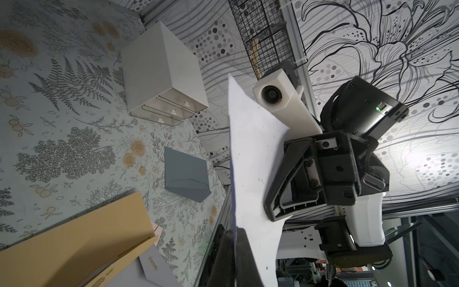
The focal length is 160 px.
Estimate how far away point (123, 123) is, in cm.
38.2
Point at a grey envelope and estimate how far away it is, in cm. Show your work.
Pixel: (187, 177)
Edge pixels: (179, 195), (193, 156)
Apparent size = √((193 - 179)² + (195 - 156)²) = 41 px
Real size ≈ 14.4 cm
Distance = focal length · real size / apparent size = 160 · 14.4 / 41 = 56.2 cm
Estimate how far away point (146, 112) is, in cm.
41.4
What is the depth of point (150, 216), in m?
0.38
